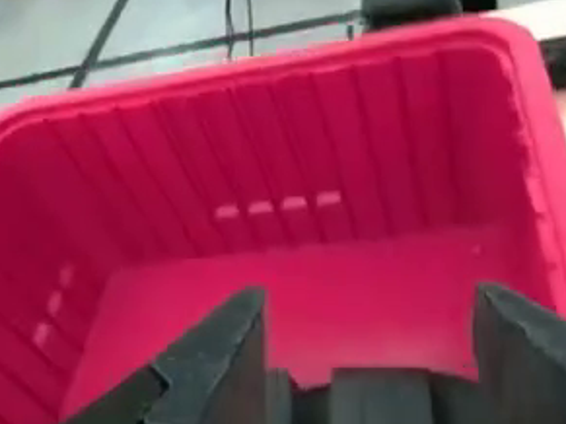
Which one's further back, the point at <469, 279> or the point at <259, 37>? The point at <259, 37>
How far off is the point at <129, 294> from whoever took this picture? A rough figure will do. Roughly 621 mm
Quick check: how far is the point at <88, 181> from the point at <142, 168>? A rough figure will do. Roughly 58 mm
